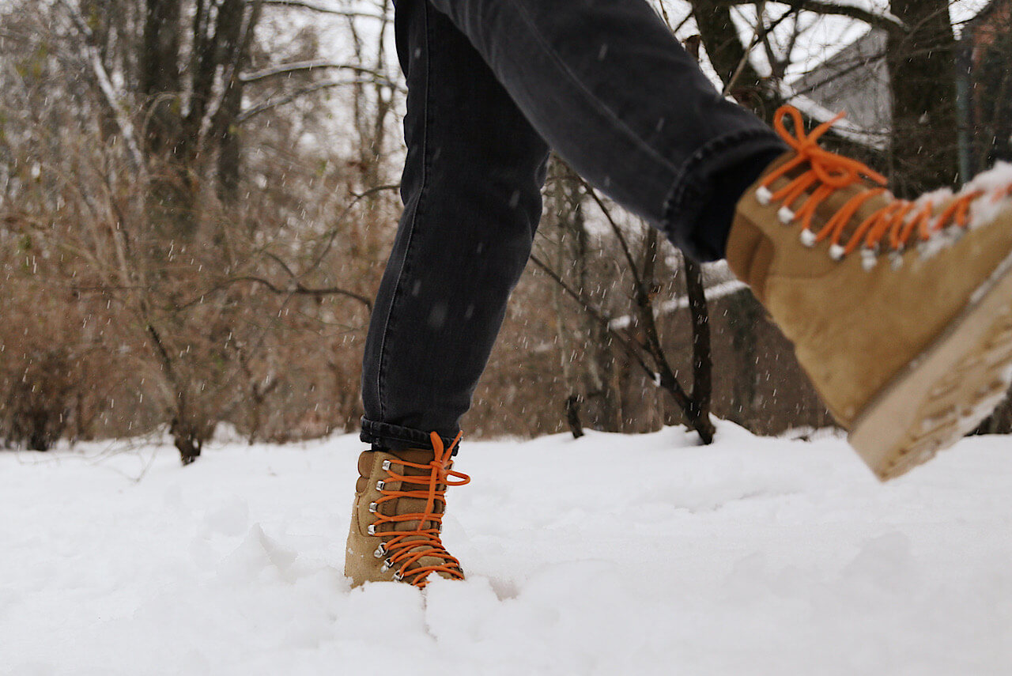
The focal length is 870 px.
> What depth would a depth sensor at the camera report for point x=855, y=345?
0.640 m
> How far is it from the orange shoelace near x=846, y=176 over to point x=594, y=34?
0.234 m
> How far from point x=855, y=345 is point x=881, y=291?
0.043 m
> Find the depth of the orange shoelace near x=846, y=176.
0.682 m
